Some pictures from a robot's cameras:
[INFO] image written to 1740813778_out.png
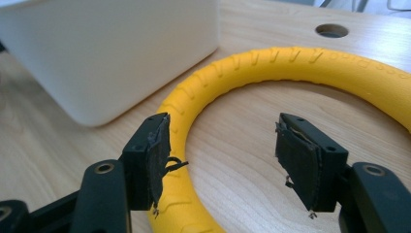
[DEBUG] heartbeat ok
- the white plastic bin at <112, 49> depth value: 8.4 in
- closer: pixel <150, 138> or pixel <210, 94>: Pixel <150, 138>
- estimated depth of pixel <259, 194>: 7.4 in
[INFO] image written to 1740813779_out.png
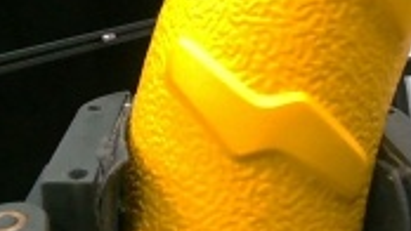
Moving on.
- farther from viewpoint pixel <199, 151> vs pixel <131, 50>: Pixel <131, 50>
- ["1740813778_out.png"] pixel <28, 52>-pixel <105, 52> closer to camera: Pixel <28, 52>
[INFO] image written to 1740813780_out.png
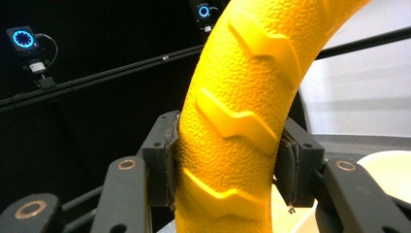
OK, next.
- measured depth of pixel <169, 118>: 3.7 in
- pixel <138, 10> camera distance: 42.2 in
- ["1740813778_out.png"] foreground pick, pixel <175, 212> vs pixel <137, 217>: Pixel <175, 212>
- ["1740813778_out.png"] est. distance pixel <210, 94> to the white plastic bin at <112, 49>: 4.5 in
